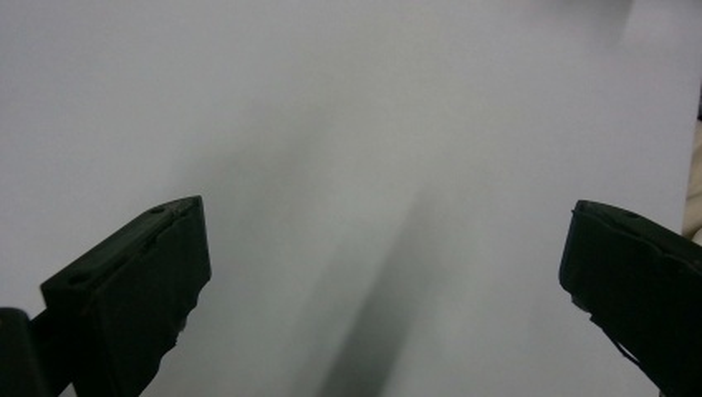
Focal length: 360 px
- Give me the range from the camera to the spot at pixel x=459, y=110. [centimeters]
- 19.7 cm.
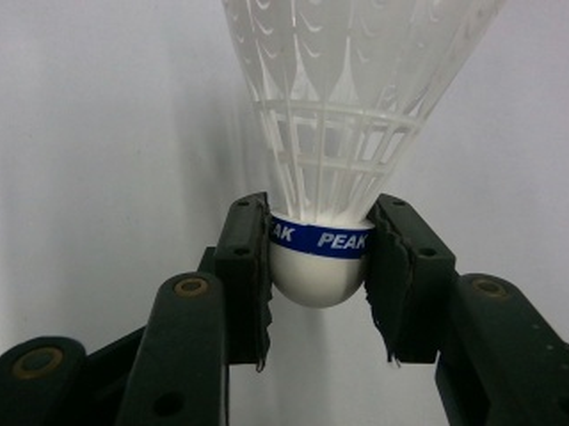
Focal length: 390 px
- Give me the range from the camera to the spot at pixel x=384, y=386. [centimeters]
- 14.2 cm.
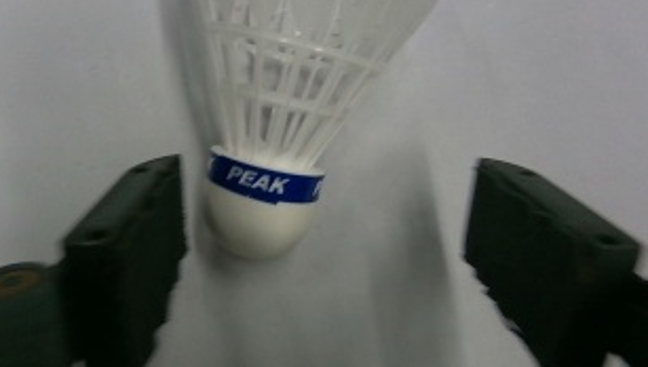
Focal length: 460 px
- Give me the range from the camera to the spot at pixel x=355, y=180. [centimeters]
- 12.0 cm.
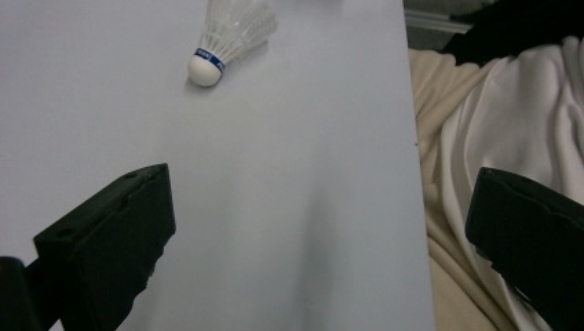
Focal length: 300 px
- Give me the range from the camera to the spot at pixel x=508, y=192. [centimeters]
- 7.4 cm.
